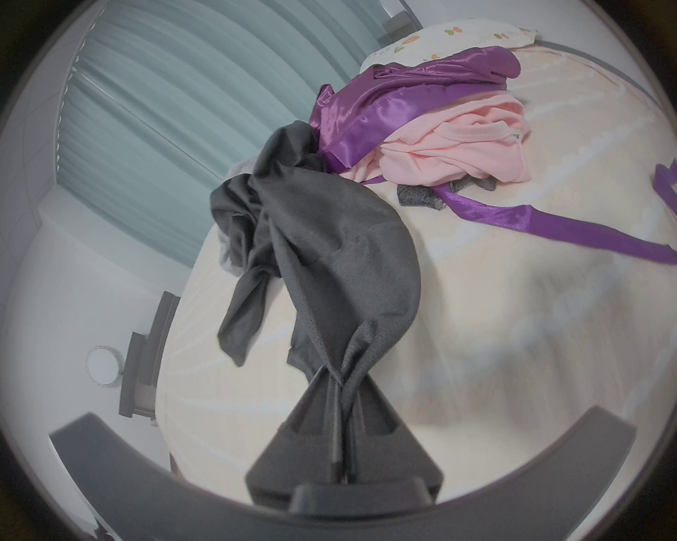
point <332, 285> depth (from camera) - 13.3 centimetres
point <235, 233> distance from viewpoint - 23.1 centimetres
depth diff point <314, 188> - point <425, 224> - 2.8 centimetres
measured depth of point <466, 377> - 7.6 centimetres
depth reading for point <412, 251> - 11.4 centimetres
point <489, 256> z-depth - 9.3 centimetres
Euclidean distance point <235, 233> to point <489, 256> - 27.9 centimetres
